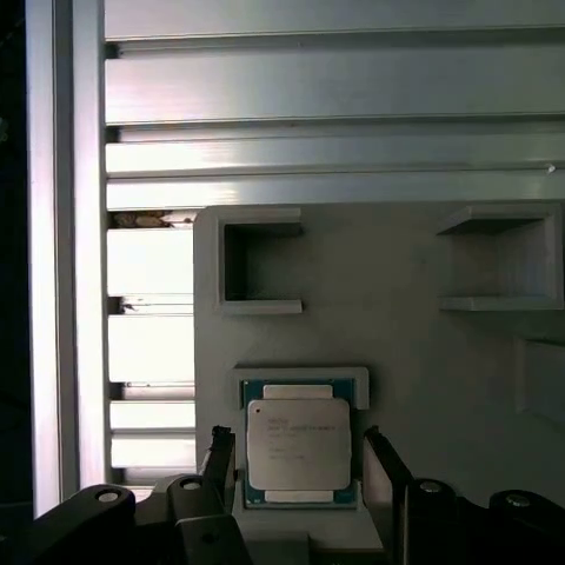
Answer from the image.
**Question:** Is the grey moulded fixture tray seen at <504, 265>'s width under 2 cm? Answer yes or no.
**Answer:** No.

